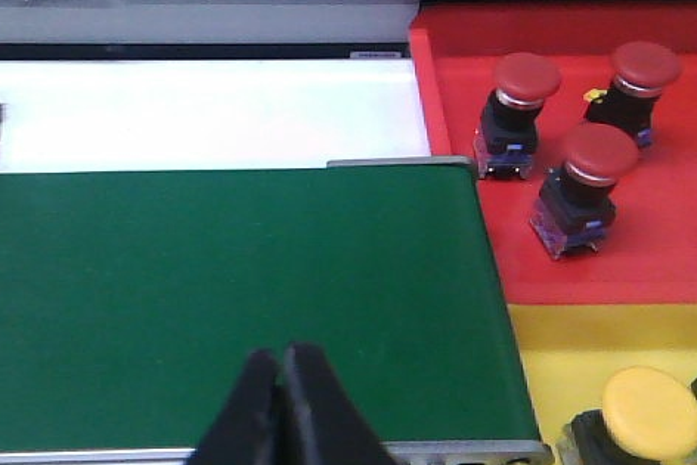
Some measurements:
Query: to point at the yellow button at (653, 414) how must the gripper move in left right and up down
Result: Right by 14.1cm / down by 10.4cm.
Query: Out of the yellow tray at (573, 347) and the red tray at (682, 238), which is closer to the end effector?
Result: The yellow tray.
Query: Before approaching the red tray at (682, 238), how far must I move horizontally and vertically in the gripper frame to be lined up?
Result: Right by 23.1cm / down by 9.8cm.
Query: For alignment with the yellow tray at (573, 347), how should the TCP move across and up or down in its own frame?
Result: Right by 15.0cm / down by 13.4cm.
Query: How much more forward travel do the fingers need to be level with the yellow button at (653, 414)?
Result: 14.1cm.
